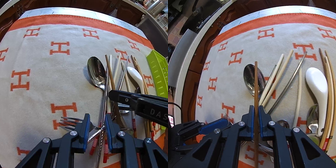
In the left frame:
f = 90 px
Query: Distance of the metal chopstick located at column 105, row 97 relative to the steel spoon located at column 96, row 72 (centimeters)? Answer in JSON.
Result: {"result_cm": 5.2}
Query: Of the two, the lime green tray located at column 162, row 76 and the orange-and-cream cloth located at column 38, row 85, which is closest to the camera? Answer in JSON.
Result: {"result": "orange-and-cream cloth"}
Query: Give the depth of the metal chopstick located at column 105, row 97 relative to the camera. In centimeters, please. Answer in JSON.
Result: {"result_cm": 17.6}
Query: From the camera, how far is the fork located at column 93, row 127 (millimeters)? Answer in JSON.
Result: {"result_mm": 145}
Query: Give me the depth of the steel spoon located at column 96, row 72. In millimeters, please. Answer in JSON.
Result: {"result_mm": 174}
